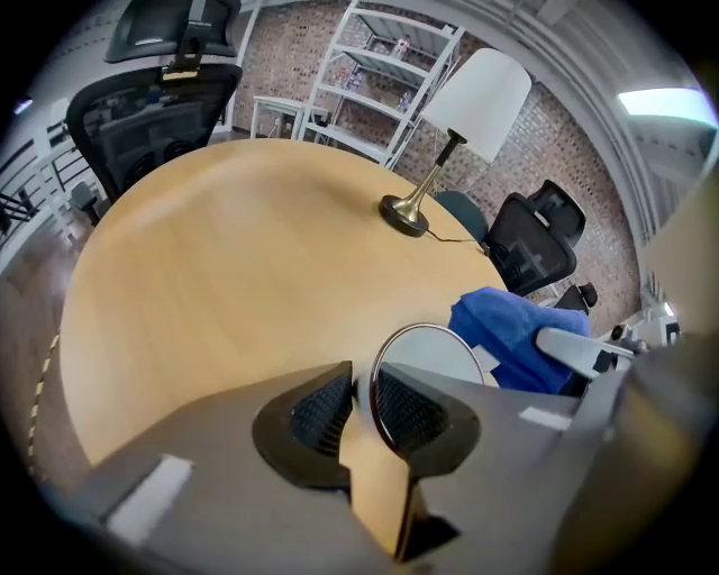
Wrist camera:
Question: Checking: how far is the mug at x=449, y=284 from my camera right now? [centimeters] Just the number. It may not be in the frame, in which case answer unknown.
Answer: unknown

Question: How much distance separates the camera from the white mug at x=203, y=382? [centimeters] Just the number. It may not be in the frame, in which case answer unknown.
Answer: unknown

